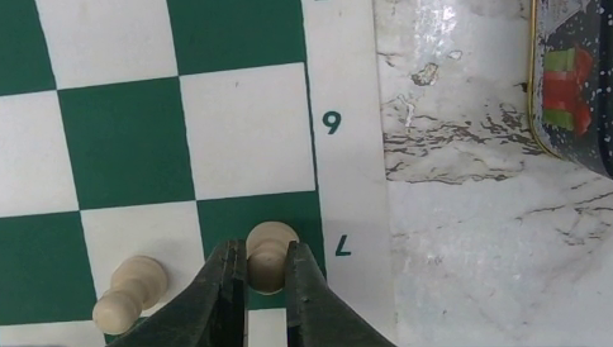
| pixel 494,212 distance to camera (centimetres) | 16 |
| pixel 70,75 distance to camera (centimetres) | 16 |
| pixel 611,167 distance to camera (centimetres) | 11 |
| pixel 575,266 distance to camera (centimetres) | 17 |
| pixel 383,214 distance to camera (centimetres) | 16 |
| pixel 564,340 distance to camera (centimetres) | 17 |
